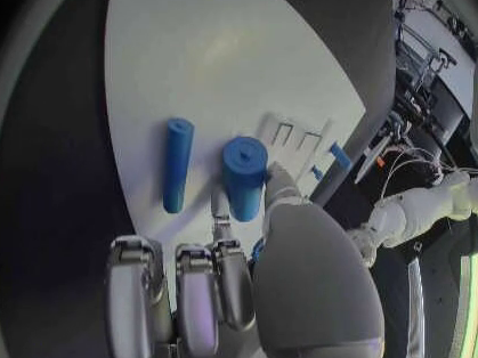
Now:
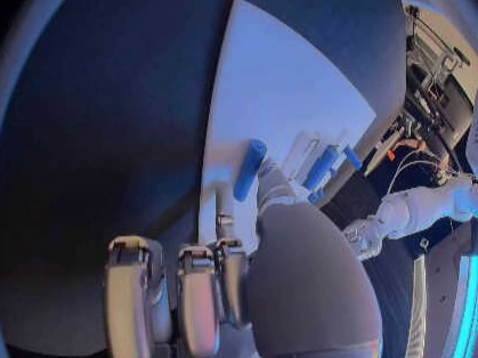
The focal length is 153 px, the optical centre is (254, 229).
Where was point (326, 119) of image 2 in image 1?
[305, 100]
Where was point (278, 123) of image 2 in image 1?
[229, 95]
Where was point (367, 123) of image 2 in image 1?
[357, 118]
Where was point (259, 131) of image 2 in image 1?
[197, 105]
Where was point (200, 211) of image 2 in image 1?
[134, 224]
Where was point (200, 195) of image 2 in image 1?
[128, 202]
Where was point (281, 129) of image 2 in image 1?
[235, 104]
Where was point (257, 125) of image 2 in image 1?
[191, 96]
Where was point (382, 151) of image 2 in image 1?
[371, 158]
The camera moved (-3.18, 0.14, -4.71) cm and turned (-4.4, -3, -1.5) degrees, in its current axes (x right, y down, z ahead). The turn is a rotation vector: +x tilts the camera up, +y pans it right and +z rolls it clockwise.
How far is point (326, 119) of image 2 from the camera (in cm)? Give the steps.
In image 1: (305, 100)
Lens distortion: too large to triangulate
Depth ≈ 16.3 cm
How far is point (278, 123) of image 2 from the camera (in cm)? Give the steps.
In image 1: (229, 95)
Lens distortion: too large to triangulate
Depth ≈ 12.5 cm
